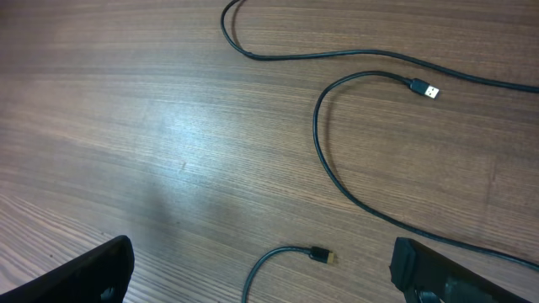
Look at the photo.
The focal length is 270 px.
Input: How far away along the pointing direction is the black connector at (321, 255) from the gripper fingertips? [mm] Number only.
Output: 168
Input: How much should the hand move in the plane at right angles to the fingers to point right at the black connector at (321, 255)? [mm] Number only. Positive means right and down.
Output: [63, 172]
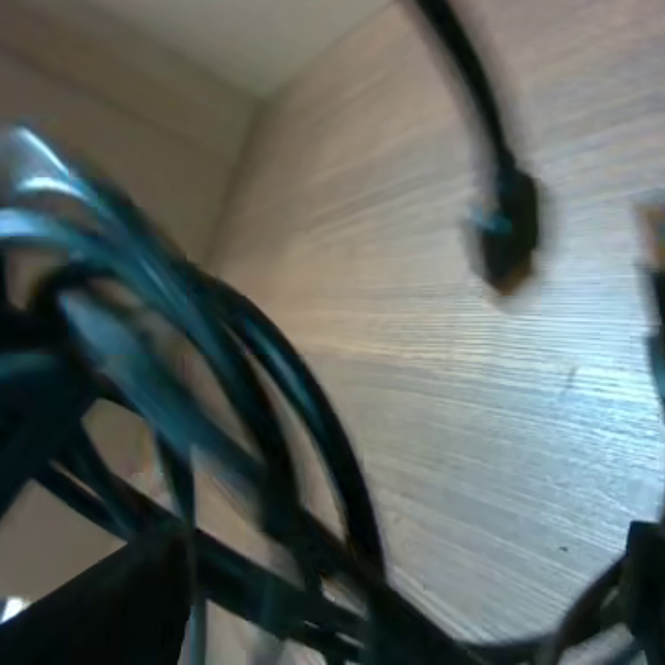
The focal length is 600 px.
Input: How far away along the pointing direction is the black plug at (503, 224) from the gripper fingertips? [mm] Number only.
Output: 26
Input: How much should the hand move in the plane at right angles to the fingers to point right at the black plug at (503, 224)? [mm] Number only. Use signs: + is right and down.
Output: [14, -46]
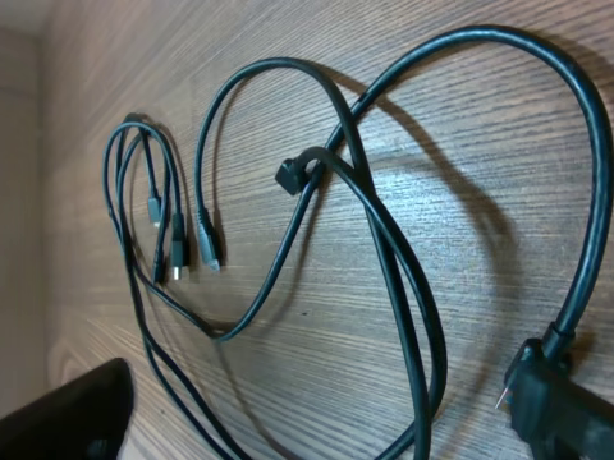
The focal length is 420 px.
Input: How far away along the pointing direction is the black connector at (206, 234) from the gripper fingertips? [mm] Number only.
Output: 194
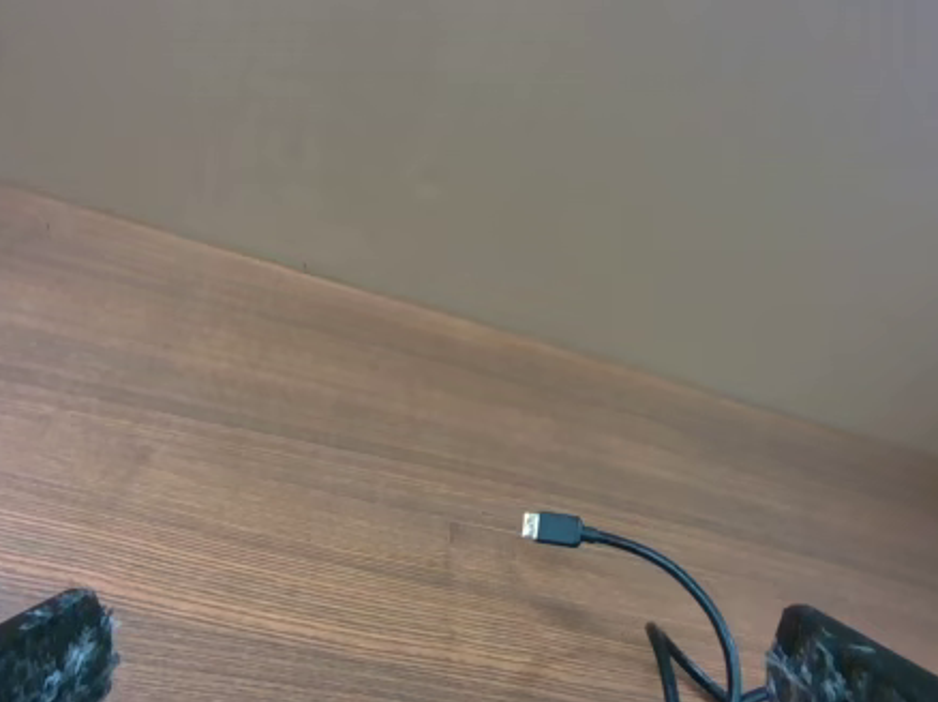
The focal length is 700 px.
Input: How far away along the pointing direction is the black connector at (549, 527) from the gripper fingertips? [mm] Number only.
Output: 209
